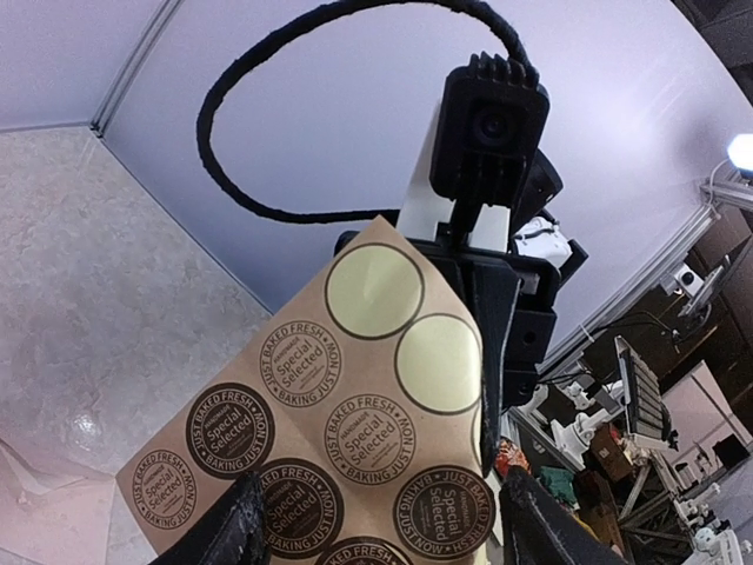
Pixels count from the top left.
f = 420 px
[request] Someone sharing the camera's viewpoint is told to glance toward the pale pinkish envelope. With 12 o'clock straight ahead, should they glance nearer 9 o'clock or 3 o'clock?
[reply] 9 o'clock
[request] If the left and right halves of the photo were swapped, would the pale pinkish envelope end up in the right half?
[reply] yes
